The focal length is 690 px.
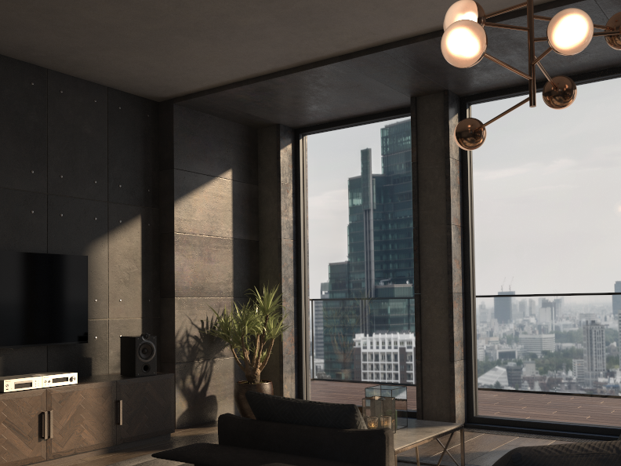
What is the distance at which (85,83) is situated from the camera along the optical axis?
6.05 m

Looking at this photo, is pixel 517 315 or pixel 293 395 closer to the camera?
pixel 517 315

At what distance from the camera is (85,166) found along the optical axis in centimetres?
597

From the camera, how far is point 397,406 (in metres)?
4.31

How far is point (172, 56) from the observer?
18.1 feet

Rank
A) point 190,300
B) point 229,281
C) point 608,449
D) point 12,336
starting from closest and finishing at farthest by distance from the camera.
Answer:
point 608,449, point 12,336, point 190,300, point 229,281

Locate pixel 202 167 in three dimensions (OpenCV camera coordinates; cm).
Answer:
(-104, -63, 683)

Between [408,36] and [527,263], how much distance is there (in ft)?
7.27

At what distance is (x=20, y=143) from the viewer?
18.1 feet

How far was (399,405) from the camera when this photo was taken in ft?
14.2

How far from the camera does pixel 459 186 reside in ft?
20.6

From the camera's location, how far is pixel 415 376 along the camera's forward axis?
6.50 meters

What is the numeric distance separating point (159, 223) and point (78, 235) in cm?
90

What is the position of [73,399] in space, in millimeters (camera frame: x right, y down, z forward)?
(-1740, 1225, 5085)

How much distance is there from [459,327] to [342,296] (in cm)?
141

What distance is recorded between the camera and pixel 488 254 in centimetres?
617

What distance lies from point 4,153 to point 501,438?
4.49 m

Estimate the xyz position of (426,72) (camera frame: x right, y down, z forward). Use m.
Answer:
(0.95, -1.31, 5.75)

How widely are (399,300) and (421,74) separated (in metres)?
2.14

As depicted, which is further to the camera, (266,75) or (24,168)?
(266,75)

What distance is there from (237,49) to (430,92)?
1884 mm

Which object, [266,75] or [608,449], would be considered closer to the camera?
[608,449]

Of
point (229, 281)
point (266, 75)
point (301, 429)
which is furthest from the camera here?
point (229, 281)
